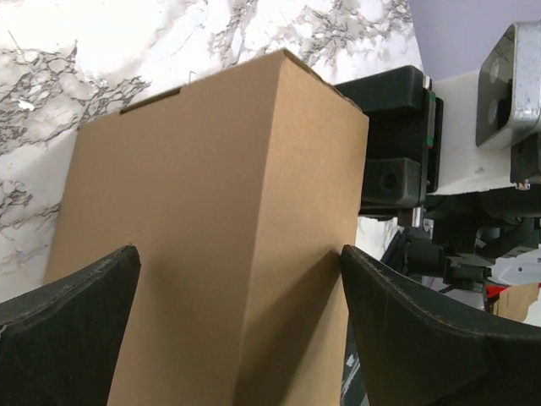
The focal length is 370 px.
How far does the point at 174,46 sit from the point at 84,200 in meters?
0.16

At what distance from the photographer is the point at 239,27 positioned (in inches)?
14.09

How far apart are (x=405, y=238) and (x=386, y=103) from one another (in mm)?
484

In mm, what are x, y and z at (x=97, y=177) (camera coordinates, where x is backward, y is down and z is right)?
(-205, -15, -99)

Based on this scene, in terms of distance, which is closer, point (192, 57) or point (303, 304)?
point (303, 304)

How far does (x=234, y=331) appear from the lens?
11.4cm

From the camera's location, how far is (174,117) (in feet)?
0.53

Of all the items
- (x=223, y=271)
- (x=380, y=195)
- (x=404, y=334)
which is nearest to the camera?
(x=404, y=334)

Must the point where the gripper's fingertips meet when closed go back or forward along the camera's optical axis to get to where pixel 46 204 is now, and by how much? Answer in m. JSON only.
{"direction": "forward", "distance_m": 0.084}

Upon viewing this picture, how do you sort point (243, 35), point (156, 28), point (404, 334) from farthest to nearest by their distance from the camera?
1. point (243, 35)
2. point (156, 28)
3. point (404, 334)

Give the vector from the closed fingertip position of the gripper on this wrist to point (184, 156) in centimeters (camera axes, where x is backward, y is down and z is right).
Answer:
(-0.2, -4.0, -2.2)

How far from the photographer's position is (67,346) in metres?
0.09

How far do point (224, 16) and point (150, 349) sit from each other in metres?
0.31

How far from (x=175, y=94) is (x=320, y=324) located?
119 millimetres

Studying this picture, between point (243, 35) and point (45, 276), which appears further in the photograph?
point (243, 35)

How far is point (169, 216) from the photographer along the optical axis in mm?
148

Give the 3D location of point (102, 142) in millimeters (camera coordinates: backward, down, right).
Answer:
(-210, -35, -98)

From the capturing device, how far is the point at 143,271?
0.499ft

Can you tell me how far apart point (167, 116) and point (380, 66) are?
0.49 m

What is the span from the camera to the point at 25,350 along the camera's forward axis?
7.3cm

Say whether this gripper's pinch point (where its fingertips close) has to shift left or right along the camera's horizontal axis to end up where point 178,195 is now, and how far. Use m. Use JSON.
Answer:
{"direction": "left", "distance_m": 0.024}

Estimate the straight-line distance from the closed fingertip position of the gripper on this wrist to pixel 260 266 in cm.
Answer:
3.2

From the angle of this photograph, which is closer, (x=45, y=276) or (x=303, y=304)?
(x=303, y=304)

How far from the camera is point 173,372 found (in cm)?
12.7

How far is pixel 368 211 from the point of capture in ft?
0.69

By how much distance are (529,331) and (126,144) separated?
18.2 centimetres

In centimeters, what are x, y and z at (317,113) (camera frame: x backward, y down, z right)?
(-13.9, -3.3, 1.7)
